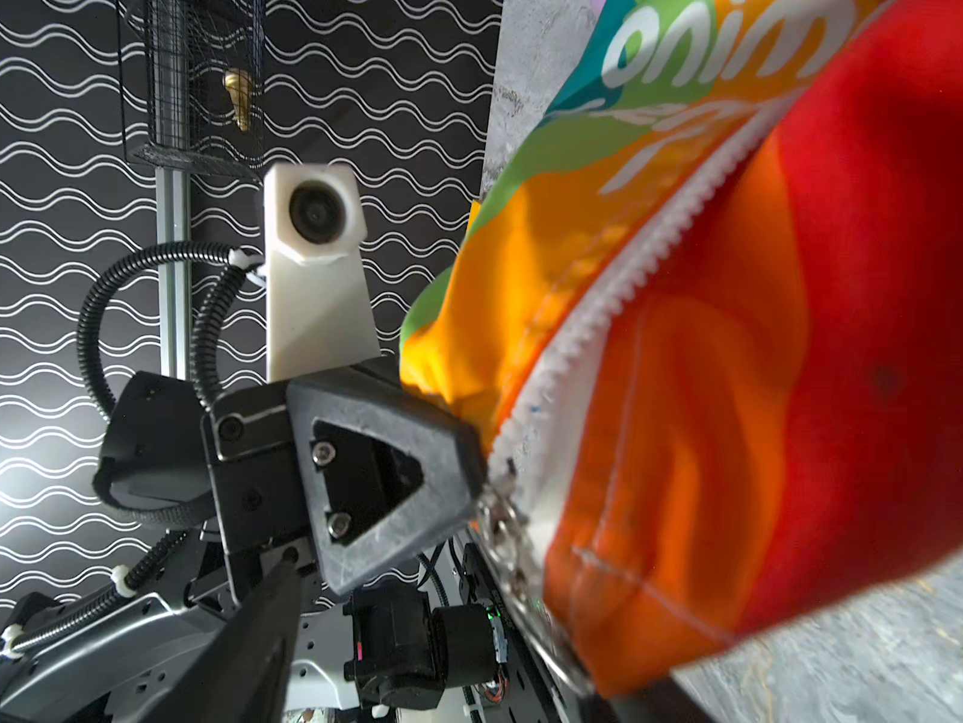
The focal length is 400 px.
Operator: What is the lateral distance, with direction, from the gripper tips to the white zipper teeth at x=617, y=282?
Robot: That's 0.034 meters to the right.
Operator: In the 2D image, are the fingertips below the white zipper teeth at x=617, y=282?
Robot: Yes.
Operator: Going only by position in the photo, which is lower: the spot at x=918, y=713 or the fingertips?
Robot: In the photo, the spot at x=918, y=713 appears lower than the fingertips.
